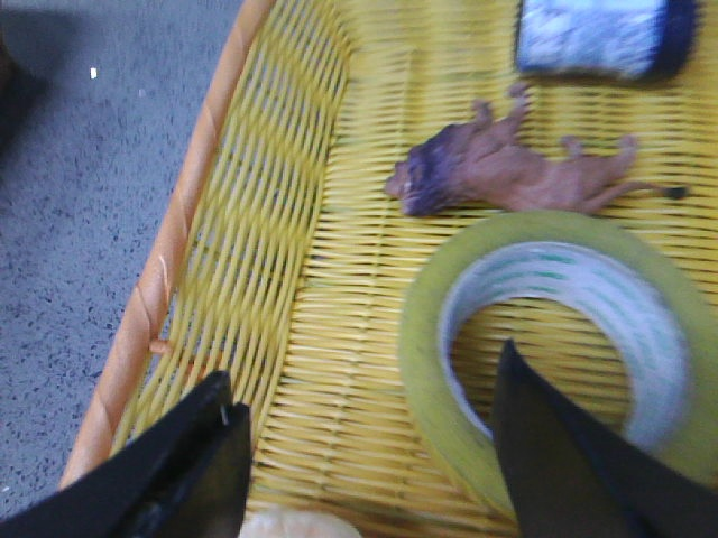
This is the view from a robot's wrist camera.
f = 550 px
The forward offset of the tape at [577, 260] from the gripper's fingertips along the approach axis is 10.6 centimetres.
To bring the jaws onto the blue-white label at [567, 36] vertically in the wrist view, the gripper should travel 7.6 centimetres up.
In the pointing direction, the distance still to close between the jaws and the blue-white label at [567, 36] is 18.6 centimetres.
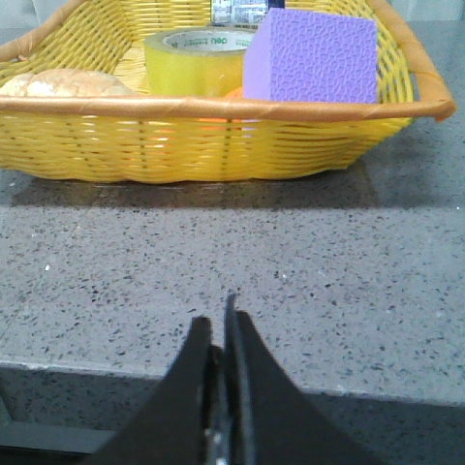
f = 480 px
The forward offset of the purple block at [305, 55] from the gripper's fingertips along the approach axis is 16.8 centimetres.
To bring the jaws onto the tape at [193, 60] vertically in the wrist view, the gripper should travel 5.9 centimetres up.
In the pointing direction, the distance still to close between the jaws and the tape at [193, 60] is 25.5 centimetres.
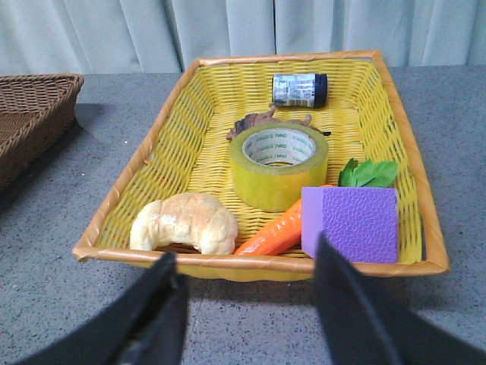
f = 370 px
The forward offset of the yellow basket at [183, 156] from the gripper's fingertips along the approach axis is 35.9 centimetres.
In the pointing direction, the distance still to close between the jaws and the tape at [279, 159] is 35.1 centimetres.
